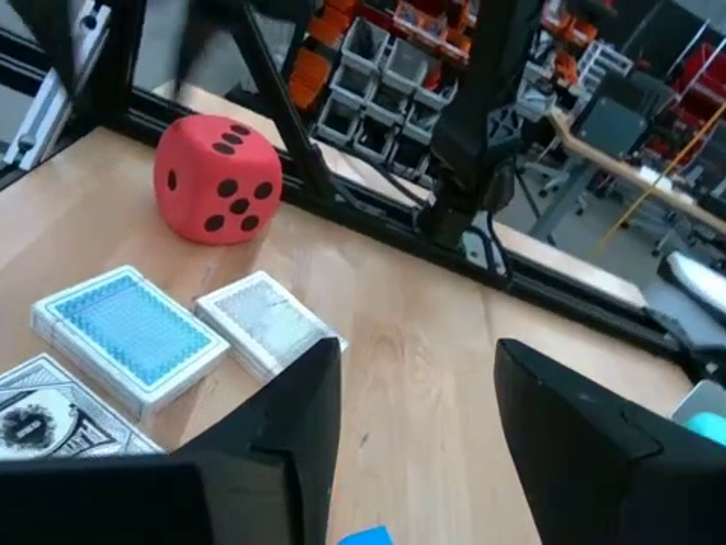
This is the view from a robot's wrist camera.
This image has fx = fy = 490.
### Does the cards at pixel (132,327) sit beyond the 7.6 in mark from the camera?
yes

### Which has the lower depth value, the surface at (353,426) or the surface at (640,189)?
surface at (353,426)

### How much more distant from the viewpoint is the red die at pixel (218,179) than the surface at (416,507), in inches? Digits only.
2.5

### Depth of the surface at (24,179) from the viewer, in inches? Digits only.
14.7

### The surface at (604,158) farther than the surface at (492,498) by, in inches? Digits only.
66.3

